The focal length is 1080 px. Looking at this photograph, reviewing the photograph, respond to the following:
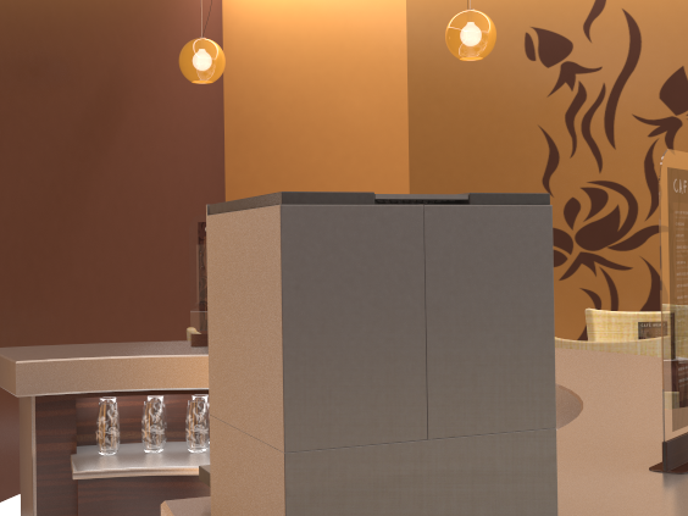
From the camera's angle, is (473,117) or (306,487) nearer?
(306,487)

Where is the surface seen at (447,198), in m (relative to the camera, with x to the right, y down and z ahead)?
(0.09, -0.05, 0.98)

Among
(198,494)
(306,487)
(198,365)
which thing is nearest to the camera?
(306,487)

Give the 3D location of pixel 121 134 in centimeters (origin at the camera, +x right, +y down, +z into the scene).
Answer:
(-145, -81, 708)

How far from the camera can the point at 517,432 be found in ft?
3.28

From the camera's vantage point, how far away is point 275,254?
3.05 feet

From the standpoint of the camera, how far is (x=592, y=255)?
7293 millimetres

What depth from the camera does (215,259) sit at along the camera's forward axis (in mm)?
1113

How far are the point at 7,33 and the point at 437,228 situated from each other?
17.7 ft

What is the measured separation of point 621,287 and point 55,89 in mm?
3840

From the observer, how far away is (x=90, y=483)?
2.89 metres

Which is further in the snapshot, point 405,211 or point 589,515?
point 589,515

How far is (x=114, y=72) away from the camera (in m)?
7.01

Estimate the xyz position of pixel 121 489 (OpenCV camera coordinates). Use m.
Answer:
(-0.59, 0.62, 2.91)

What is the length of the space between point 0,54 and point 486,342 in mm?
5326

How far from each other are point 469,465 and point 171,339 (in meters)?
6.82

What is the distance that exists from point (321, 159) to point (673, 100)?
2.57 metres

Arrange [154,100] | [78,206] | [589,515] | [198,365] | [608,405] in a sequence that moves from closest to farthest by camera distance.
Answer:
[589,515], [608,405], [198,365], [78,206], [154,100]

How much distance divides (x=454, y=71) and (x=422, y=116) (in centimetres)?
39

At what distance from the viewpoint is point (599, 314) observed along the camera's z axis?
21.9ft

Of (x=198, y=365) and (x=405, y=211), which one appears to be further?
(x=198, y=365)

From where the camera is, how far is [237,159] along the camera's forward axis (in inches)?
329

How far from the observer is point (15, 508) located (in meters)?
6.05
